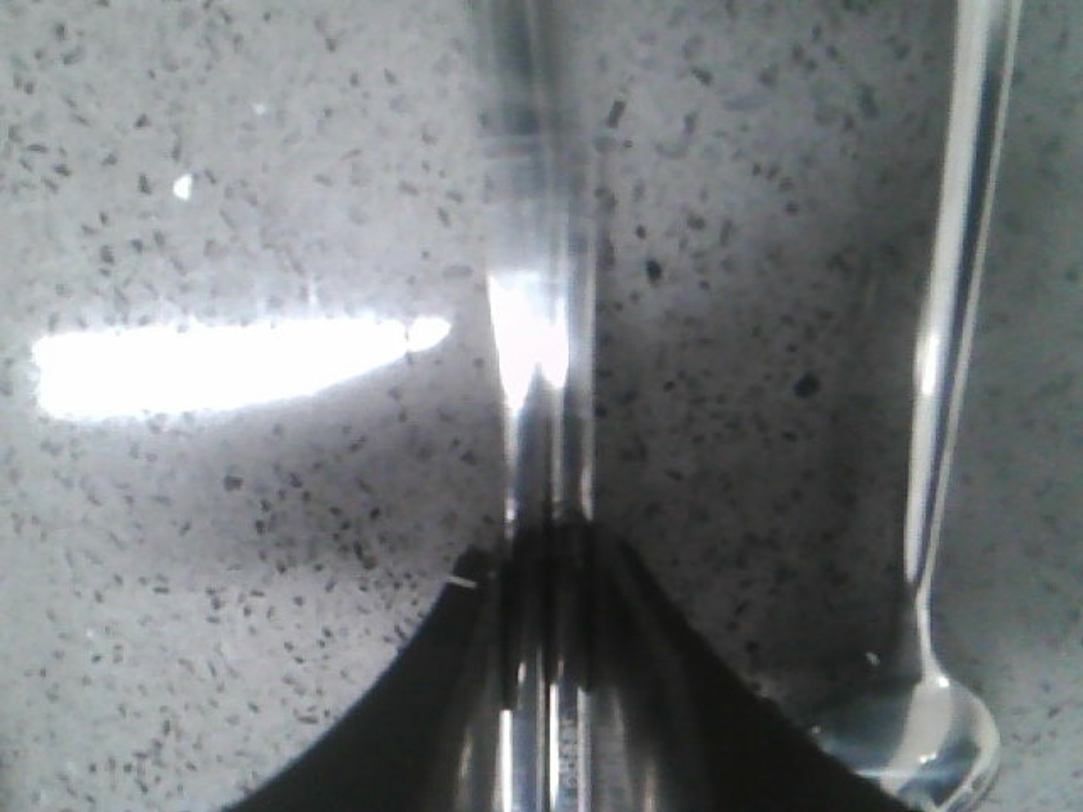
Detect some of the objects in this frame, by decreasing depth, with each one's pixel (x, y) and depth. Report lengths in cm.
- silver metal spoon: [912, 729]; 13.0 cm
- shiny metal utensil handle: [538, 266]; 11.2 cm
- shiny metal utensil handle: [987, 31]; 10.3 cm

